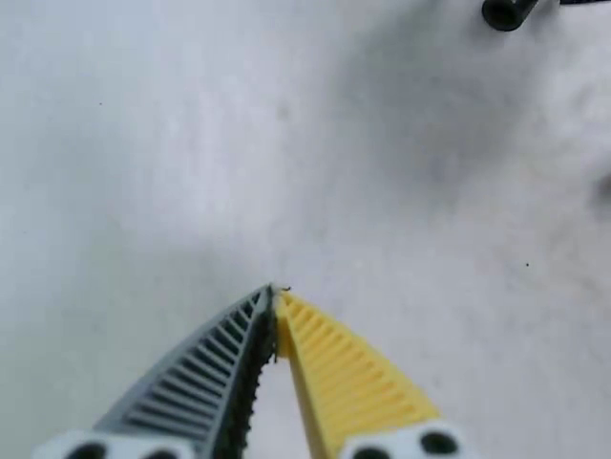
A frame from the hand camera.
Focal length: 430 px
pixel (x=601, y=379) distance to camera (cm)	15.3
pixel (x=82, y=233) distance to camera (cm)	17.7
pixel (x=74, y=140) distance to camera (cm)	18.2
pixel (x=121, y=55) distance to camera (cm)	18.4
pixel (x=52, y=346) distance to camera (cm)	17.3
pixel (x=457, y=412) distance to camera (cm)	15.6
